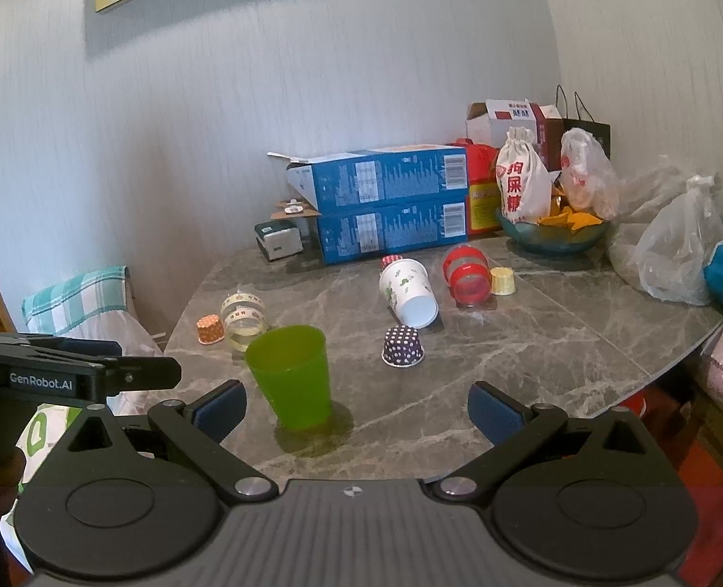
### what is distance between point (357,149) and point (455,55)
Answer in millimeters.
roughly 403 millimeters

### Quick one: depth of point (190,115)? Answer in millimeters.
roughly 724 millimeters

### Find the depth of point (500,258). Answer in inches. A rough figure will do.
roughly 24 inches

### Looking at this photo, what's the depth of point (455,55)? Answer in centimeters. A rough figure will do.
roughly 78 centimeters

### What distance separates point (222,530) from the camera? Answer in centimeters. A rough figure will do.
roughly 4 centimeters

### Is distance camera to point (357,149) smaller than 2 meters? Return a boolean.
true

